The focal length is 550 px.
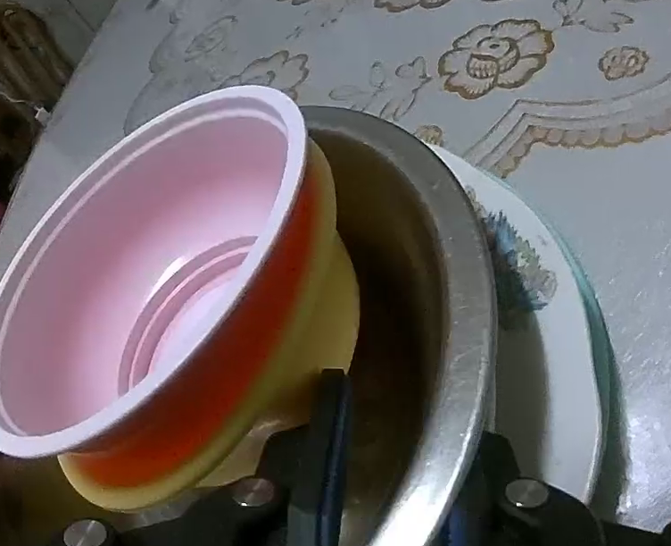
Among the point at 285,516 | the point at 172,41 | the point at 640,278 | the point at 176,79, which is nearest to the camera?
the point at 285,516

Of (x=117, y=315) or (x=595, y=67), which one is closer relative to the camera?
(x=117, y=315)

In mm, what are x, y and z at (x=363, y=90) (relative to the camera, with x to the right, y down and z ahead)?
(13, -91, 264)

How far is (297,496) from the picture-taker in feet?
0.262

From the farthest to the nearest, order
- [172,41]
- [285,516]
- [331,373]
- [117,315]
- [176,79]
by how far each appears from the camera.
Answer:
[172,41], [176,79], [117,315], [331,373], [285,516]

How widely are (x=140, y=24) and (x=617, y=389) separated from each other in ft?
2.084

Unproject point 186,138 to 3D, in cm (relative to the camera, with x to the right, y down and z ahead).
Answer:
(-4.5, -3.9, 15.6)

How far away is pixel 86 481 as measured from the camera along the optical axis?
0.106m

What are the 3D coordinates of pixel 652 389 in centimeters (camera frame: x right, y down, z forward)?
(8.5, 3.3, 12.9)

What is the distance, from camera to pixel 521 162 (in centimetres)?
19.0

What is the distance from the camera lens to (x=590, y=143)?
177 mm

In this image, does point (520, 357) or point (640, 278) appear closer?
point (520, 357)

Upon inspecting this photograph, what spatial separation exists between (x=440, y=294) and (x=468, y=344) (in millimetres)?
14

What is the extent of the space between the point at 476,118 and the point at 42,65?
7.705 feet

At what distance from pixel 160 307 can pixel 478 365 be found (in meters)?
0.114

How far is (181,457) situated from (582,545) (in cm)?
7.1

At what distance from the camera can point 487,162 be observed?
0.198 metres

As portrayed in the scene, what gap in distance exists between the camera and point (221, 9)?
1.471 ft

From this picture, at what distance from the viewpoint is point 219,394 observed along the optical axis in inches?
3.74

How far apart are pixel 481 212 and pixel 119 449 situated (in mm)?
105

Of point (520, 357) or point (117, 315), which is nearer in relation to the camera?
point (520, 357)

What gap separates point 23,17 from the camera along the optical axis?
1.820 m

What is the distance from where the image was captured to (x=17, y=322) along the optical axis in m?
0.150
